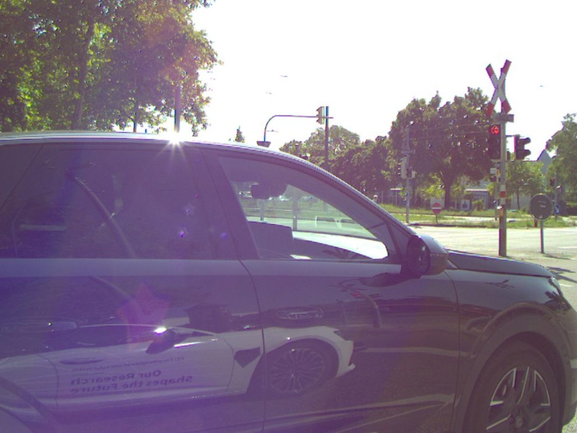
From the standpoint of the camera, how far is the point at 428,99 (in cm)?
6651

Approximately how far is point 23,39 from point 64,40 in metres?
5.48

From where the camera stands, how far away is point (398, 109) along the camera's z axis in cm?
6808

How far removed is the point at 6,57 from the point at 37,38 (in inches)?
211

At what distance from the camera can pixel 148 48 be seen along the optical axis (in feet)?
66.1

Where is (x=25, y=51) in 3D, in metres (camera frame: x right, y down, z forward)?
(-12.40, -7.44, 26.62)

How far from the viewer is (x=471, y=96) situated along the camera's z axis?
68197 mm

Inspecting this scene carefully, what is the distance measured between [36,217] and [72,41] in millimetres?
18525

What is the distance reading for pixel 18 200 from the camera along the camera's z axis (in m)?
1.84

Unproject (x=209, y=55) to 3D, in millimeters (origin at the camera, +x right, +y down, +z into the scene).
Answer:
(-3533, -6781, 25938)

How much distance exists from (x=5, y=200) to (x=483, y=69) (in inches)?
594

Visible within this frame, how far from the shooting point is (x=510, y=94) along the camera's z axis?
15.0 meters

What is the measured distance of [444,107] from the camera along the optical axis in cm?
6595

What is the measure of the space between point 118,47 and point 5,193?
20.0m

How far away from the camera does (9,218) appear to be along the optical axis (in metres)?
1.82

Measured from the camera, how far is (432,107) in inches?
2535

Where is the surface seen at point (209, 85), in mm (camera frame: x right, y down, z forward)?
(-4648, -7306, 34440)

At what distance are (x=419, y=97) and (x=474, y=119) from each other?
6107mm
